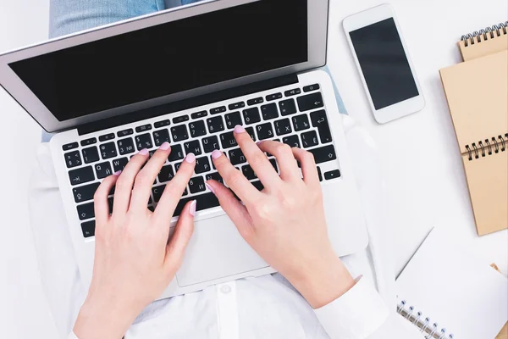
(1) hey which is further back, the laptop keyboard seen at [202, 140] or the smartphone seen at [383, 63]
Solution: the smartphone
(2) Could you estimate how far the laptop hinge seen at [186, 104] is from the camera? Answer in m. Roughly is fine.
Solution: ~0.71 m
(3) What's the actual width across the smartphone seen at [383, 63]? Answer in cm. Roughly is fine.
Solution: ~6 cm
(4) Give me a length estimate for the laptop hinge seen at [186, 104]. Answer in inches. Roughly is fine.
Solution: ~9 in
